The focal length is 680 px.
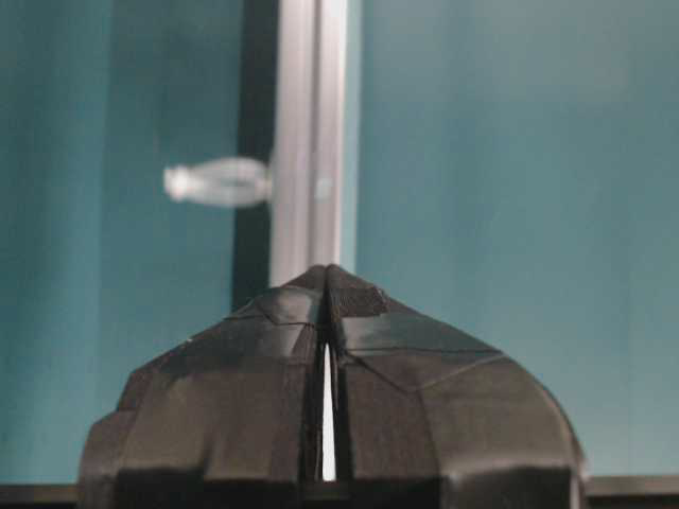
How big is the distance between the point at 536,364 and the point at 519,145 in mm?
117

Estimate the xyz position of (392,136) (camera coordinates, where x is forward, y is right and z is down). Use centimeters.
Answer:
(36.1, 3.5, -6.1)

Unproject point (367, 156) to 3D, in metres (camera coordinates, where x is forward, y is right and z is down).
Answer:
(0.360, 0.022, -0.050)

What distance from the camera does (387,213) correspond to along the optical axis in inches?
14.11

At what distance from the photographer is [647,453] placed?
353 mm

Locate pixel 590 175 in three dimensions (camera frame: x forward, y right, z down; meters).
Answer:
(0.362, 0.142, -0.040)

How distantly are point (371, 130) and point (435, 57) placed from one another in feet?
0.174

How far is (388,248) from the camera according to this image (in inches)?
14.05

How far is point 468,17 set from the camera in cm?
36.6

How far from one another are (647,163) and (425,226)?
12.6cm

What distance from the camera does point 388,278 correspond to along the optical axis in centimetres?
35.6

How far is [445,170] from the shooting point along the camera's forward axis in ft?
1.184

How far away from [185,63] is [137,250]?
103 mm

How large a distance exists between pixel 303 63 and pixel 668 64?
0.663 feet

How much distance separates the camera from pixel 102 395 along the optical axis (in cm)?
34.3

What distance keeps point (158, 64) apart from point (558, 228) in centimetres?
23.0

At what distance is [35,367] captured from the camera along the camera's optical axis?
343mm

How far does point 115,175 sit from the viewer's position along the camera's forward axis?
0.352 meters
